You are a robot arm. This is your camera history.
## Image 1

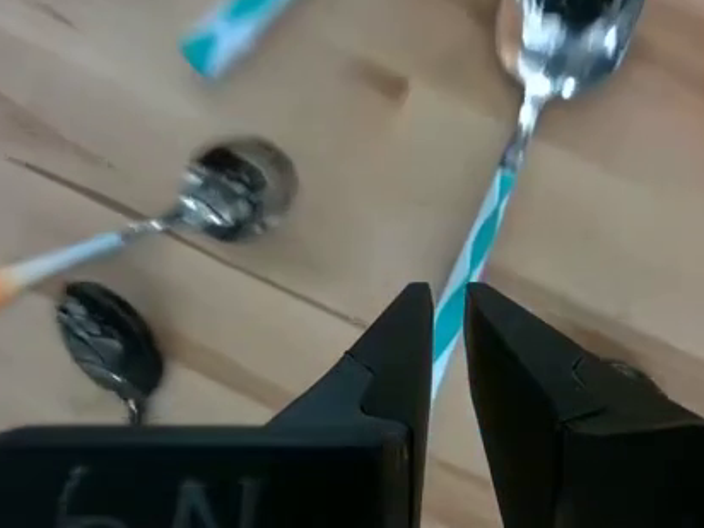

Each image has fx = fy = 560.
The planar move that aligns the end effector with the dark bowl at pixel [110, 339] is four inches left and two inches down.
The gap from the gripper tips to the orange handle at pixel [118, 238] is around six inches.
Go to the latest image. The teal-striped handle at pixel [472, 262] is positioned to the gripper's right.
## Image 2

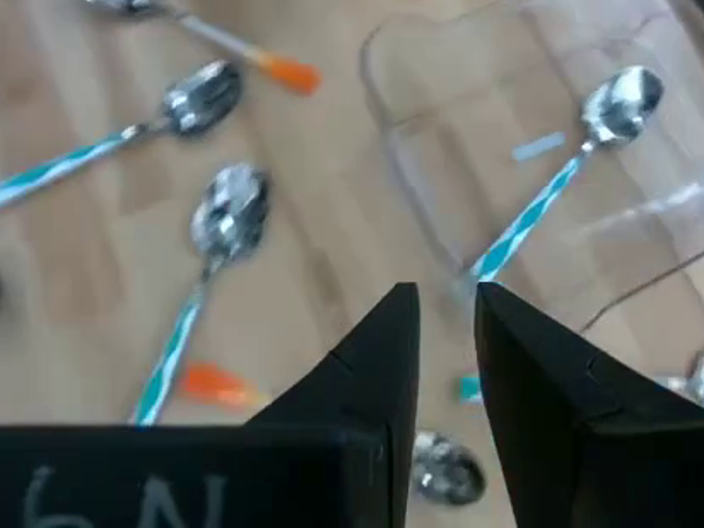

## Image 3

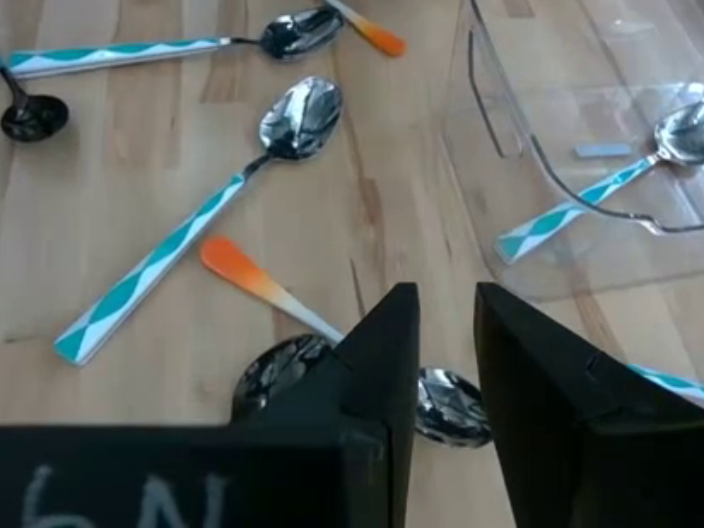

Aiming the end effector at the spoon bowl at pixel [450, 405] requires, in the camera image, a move down.
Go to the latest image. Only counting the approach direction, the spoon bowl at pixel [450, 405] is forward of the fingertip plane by four inches.
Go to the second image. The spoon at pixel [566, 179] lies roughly ten inches from the fingertips.
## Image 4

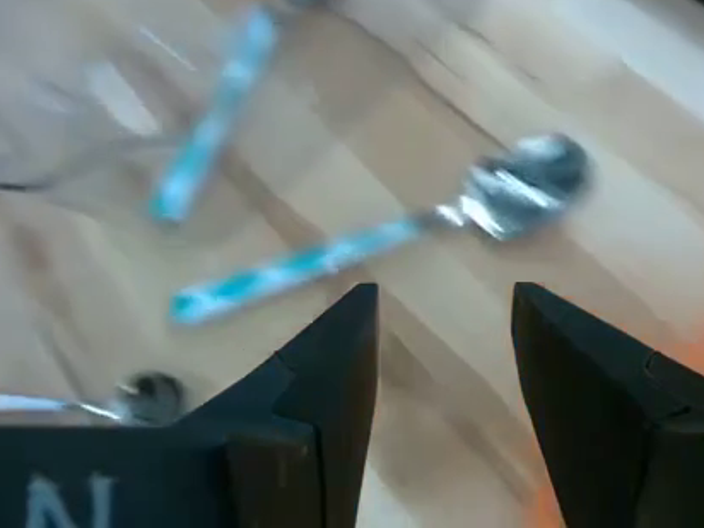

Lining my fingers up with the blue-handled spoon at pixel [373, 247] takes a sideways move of one inch left.
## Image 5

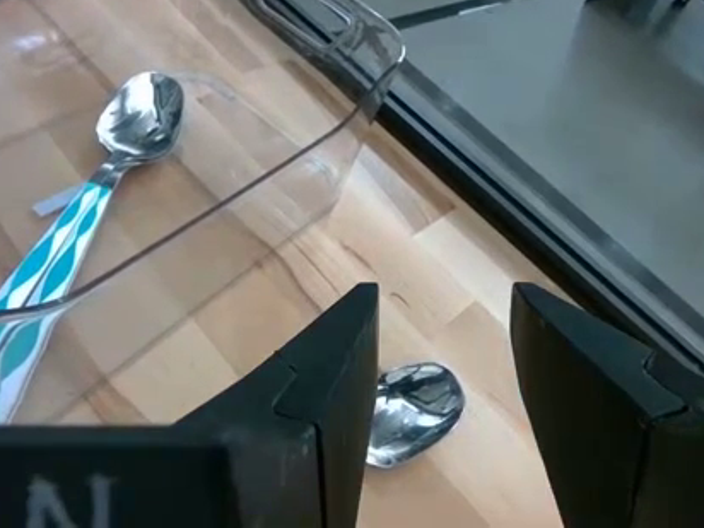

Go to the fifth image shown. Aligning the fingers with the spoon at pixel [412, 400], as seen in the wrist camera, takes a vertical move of four inches down.
